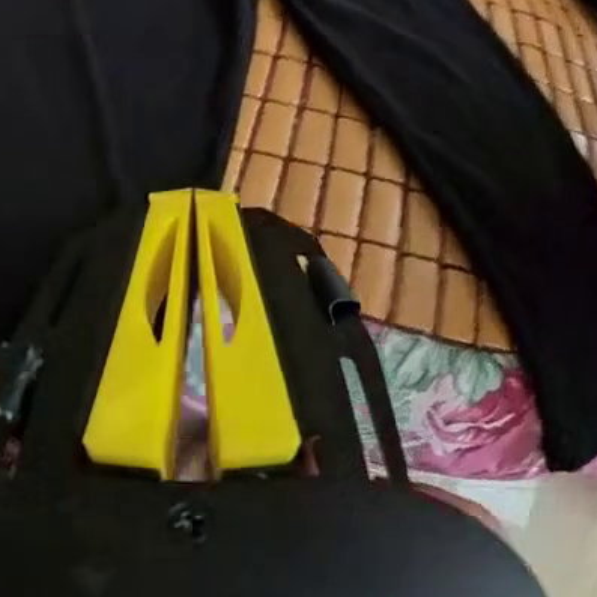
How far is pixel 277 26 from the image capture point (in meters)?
0.303

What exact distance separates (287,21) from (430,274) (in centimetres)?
23.5

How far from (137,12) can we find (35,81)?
107 mm

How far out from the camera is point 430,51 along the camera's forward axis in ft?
1.021

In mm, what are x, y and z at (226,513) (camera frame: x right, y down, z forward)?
(-8, 29, 54)

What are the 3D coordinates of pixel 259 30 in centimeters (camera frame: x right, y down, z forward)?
(-2.4, -21.6, 29.9)

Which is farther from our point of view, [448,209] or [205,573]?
[448,209]

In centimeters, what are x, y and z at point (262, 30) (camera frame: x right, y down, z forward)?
(-2.2, -21.6, 29.9)

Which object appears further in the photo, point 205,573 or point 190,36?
point 190,36

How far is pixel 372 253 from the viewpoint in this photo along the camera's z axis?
0.881 feet

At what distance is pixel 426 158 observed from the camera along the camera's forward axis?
0.285 m

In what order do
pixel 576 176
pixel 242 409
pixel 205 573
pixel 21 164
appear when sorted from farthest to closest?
pixel 576 176
pixel 21 164
pixel 242 409
pixel 205 573

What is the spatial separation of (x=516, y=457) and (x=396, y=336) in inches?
4.92

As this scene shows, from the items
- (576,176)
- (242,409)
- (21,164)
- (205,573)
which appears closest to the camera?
(205,573)

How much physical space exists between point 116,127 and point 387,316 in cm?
21.7

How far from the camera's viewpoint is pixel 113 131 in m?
0.250

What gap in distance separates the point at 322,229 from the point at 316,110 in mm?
94

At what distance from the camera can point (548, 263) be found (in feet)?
0.917

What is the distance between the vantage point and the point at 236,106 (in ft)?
0.874

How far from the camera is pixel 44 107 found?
0.816 ft

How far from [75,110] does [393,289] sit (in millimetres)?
251

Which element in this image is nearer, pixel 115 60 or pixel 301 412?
pixel 301 412

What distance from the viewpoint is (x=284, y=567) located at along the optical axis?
5.0 centimetres
